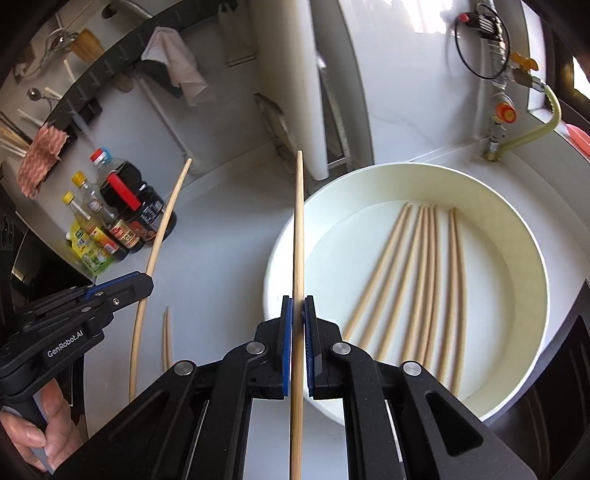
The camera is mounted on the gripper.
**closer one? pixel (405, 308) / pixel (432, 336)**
Pixel (432, 336).

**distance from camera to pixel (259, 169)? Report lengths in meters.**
0.491 meters.

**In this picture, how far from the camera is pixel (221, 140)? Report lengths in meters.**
0.439 meters.

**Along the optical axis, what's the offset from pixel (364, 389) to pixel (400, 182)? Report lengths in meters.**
0.207 meters.

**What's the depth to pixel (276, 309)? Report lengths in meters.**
0.201 meters.

